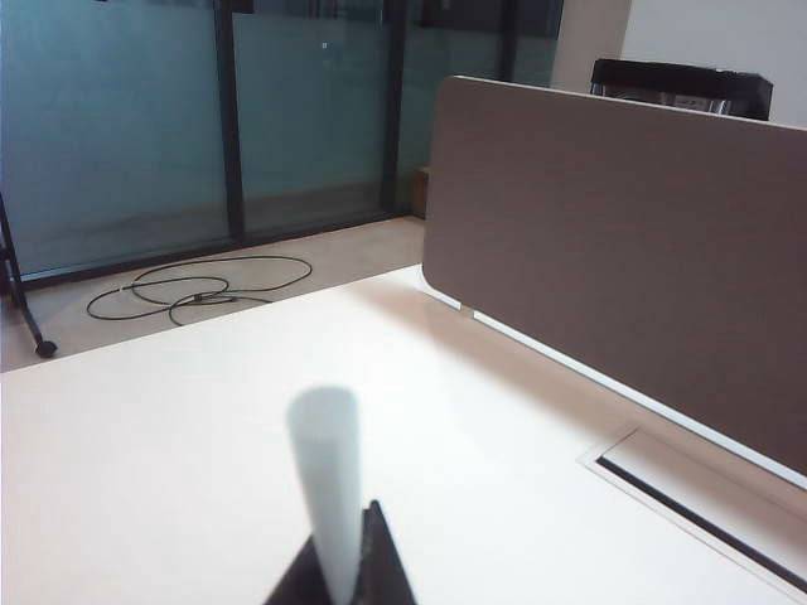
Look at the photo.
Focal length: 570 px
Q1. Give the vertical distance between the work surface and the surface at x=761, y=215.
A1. It's 0.261 m up.

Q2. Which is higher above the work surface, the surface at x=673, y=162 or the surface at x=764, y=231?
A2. The surface at x=673, y=162 is higher.

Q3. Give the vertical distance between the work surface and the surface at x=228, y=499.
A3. Its height is 0.000 m.

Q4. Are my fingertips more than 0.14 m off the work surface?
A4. Yes.

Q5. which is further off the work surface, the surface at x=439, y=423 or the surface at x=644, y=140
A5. It's the surface at x=644, y=140.

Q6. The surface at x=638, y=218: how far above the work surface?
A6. Its height is 0.225 m.

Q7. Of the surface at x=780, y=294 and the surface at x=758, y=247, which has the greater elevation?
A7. The surface at x=758, y=247 is higher.

